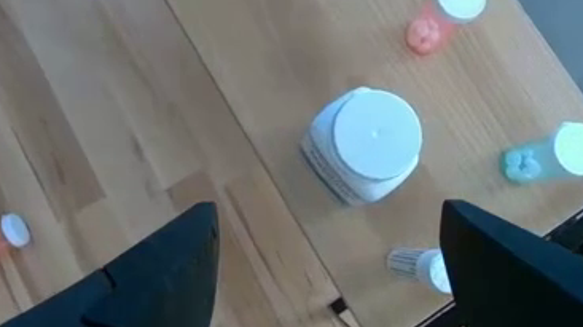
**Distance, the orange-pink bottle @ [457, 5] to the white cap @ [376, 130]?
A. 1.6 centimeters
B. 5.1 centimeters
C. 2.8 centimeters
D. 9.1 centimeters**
D

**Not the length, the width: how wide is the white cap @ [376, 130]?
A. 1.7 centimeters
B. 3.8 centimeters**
B

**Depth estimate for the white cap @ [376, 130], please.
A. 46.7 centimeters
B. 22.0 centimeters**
B

